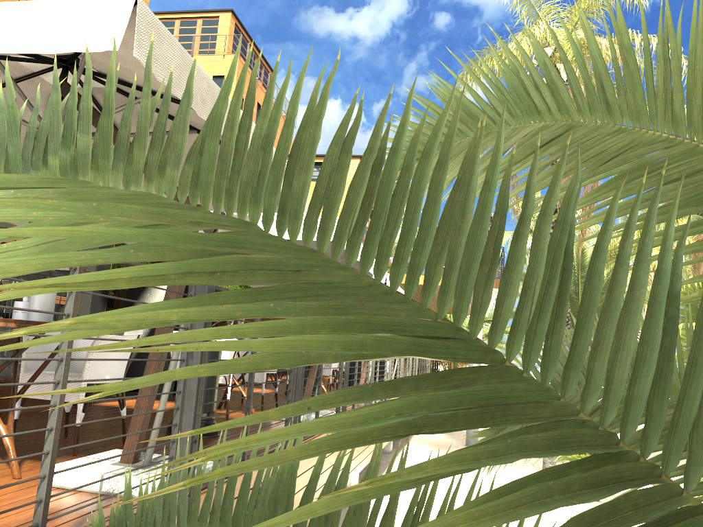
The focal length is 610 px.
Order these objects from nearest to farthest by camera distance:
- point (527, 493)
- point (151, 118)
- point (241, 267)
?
point (527, 493) < point (241, 267) < point (151, 118)

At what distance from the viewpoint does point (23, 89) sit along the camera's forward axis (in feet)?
12.1

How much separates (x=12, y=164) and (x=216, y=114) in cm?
31

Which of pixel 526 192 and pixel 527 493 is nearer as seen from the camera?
pixel 527 493

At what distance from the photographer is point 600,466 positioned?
43cm

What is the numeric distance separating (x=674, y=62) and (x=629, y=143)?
0.17 meters

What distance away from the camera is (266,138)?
0.73 meters

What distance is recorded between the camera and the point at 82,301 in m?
6.15

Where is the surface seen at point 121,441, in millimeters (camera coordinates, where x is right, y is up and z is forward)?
(-1570, -1297, 4161)

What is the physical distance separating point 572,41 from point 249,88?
37.2 inches

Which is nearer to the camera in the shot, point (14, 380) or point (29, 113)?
point (14, 380)

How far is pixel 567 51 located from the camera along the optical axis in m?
15.3

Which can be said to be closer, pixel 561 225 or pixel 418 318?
pixel 418 318

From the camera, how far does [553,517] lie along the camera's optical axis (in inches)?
396

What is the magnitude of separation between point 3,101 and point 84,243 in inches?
22.9

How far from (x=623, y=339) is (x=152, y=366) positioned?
289cm

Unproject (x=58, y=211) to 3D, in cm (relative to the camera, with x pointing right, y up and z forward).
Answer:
(-26, 4, 54)

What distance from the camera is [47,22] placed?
2.14 m

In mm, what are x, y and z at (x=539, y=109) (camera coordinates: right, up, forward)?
(478, 363, 1549)

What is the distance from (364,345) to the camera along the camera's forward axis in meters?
0.40

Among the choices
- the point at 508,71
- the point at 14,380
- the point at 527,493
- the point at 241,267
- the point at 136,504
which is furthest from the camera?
the point at 14,380

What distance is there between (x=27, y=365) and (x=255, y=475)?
1.55m

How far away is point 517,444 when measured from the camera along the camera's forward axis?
0.37 metres
